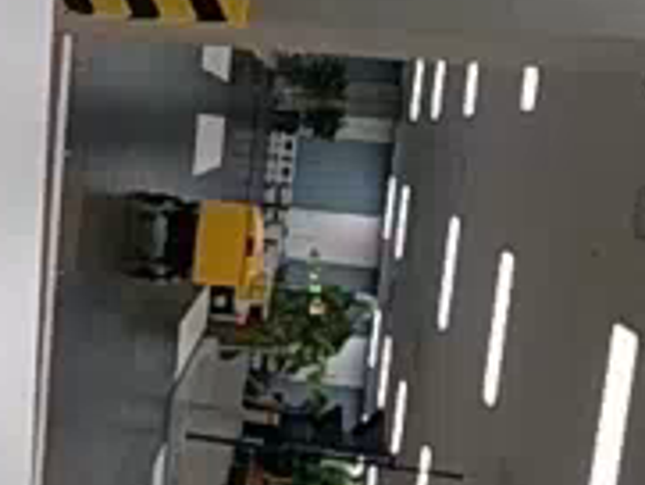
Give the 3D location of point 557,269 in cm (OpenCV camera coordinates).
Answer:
(154.9, 17.1, 554.4)

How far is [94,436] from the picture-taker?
4.153 meters

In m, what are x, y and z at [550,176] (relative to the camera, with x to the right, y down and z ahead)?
(1.597, -0.481, 5.840)

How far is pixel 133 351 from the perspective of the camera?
197.53 inches

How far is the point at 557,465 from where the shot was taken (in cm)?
514.4

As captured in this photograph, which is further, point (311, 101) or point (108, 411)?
point (311, 101)

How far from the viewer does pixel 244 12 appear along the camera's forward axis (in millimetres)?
2097

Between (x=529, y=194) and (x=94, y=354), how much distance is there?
377.4cm

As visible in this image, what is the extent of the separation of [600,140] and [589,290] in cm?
90.4

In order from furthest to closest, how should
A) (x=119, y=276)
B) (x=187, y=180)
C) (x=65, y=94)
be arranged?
(x=187, y=180) > (x=119, y=276) > (x=65, y=94)

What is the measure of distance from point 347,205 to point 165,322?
15.750 ft

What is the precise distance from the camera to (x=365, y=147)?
10515 millimetres

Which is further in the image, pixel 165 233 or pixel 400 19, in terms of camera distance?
pixel 165 233

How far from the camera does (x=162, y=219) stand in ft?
16.601

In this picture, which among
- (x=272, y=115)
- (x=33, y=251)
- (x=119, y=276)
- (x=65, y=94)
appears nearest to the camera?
(x=33, y=251)

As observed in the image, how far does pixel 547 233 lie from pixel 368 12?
4.060m

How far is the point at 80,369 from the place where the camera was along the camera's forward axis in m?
3.716

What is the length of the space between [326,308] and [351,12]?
7.818 meters

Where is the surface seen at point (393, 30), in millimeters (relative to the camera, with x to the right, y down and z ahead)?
(187, -577, 2125)

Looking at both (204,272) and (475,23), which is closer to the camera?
(475,23)

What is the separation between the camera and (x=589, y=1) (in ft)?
6.856

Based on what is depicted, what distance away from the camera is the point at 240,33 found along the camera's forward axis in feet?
7.933

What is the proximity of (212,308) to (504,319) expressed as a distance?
3.770m
